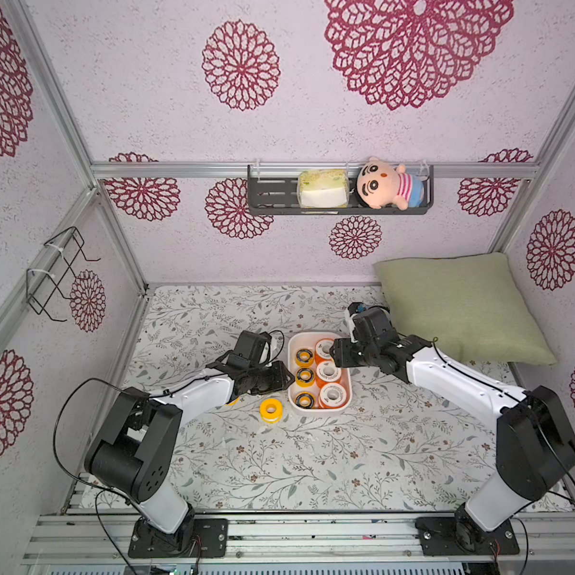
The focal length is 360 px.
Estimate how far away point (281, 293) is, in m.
1.224
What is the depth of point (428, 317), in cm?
97.3
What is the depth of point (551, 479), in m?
0.462
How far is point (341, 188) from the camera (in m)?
0.915
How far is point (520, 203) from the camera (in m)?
1.024
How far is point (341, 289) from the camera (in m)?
1.235
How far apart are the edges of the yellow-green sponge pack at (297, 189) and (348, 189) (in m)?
0.129
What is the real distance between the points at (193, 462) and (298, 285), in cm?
65.3
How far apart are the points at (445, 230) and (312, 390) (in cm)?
66.5
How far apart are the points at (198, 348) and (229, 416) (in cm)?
24.8
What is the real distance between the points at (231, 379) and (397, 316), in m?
0.584
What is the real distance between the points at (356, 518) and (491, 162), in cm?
96.7
